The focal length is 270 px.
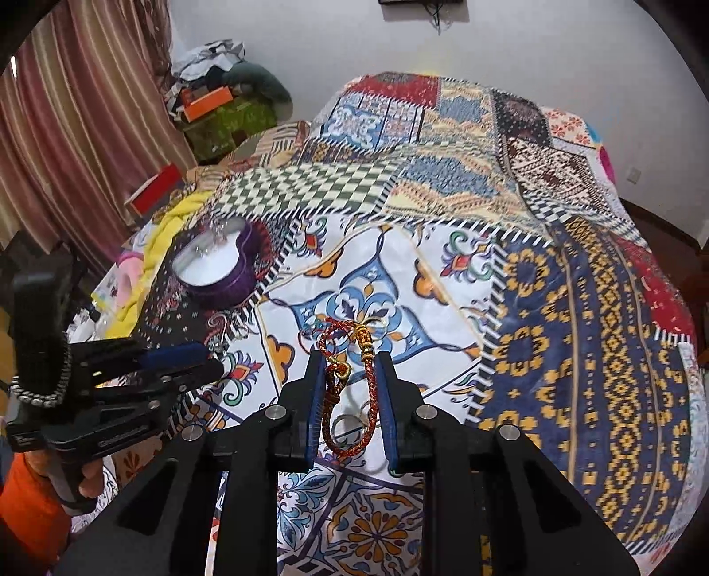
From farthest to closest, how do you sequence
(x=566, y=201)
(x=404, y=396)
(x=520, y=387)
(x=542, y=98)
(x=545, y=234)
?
1. (x=542, y=98)
2. (x=566, y=201)
3. (x=545, y=234)
4. (x=520, y=387)
5. (x=404, y=396)

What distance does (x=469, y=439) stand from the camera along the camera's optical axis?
65 millimetres

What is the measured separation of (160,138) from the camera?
1.238 m

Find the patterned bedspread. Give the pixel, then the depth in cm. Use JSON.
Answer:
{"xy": [577, 354], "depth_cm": 11.6}

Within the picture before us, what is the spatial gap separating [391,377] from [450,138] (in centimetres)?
53.4

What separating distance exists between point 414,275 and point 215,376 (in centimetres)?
17.2

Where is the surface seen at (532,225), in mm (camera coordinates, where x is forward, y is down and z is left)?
(210, -64, -177)

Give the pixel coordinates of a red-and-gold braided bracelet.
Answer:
(373, 398)

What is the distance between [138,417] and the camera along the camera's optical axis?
107 millimetres

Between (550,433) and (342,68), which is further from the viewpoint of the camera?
(342,68)

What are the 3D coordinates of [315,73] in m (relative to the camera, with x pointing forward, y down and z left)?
(1.201, -1.267, 0.176)

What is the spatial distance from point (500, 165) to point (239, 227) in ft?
1.472

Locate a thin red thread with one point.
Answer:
[329, 329]

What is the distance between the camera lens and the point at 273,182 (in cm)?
34.0

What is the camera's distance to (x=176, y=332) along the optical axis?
0.228 metres

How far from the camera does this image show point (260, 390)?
18.7cm

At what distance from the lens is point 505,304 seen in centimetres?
18.4

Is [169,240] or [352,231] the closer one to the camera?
[352,231]

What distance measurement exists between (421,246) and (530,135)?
516mm

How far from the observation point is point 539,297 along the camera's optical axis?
169 millimetres
